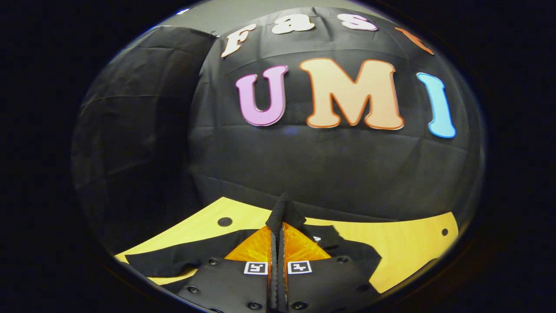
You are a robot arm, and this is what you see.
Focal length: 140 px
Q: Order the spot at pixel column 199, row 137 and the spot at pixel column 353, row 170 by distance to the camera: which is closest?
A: The spot at pixel column 353, row 170.
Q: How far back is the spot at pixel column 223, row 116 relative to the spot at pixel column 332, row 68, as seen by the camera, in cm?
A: 29.8 centimetres.
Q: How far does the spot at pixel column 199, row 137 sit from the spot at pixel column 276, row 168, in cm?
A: 57.7 centimetres.
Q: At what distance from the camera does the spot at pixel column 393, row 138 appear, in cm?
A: 35.6 centimetres.
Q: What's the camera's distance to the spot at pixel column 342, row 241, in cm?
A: 30.4 centimetres.
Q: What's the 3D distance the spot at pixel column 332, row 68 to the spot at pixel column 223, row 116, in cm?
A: 57.8 centimetres.
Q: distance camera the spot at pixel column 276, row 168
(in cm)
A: 61.2 centimetres.
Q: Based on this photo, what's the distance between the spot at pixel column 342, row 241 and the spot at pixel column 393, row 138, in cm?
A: 41.0 centimetres.
